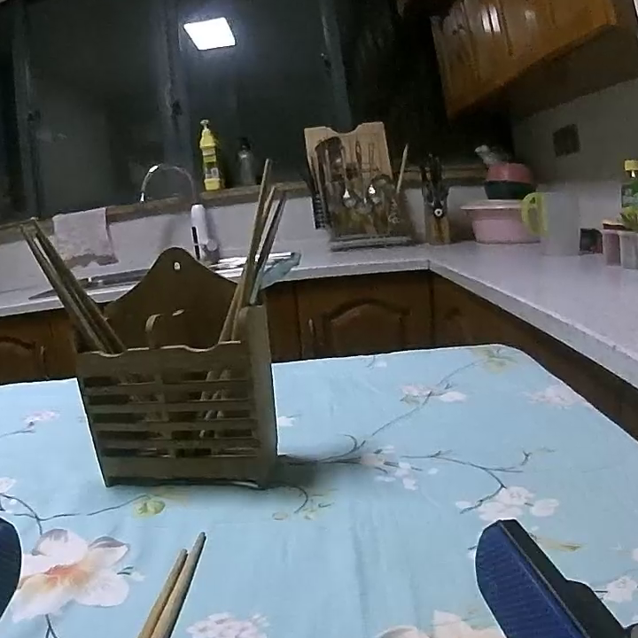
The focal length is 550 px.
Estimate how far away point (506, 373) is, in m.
0.581
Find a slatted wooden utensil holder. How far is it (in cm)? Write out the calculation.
Position in the image: (172, 413)
Endpoints: (176, 249), (176, 481)
Span in pixels = 481 - 249 = 232 px
Real span ~ 19.3 cm
Distance = focal length * real span / span in pixels = 550 * 19.3 / 232 = 45.8 cm
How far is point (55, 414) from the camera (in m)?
0.643
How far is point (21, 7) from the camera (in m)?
1.928
